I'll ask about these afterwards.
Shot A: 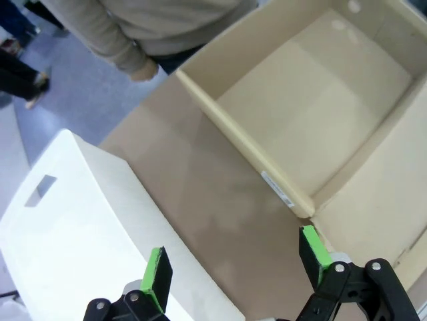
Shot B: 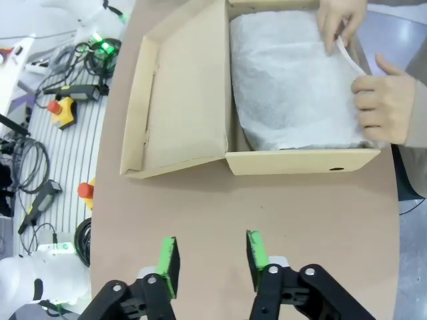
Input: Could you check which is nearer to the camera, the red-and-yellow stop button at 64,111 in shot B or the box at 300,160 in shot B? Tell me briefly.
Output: the box
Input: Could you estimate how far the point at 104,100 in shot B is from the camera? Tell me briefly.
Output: Looks like 27.6 in.
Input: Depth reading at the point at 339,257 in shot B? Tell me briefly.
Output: I'd estimate 13.7 in.
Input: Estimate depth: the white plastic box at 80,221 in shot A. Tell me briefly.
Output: That's 13.4 in.
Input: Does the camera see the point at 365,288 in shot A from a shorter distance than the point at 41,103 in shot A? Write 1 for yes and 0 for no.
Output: 1
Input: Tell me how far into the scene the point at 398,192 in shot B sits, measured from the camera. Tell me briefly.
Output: Around 21.5 in.
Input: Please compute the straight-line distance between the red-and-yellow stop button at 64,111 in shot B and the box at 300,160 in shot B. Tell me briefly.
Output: Approximately 27.8 in.
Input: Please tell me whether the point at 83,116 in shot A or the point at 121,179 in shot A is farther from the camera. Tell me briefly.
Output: The point at 83,116 in shot A, by depth.
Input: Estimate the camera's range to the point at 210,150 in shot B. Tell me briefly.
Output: That's 12.9 in.
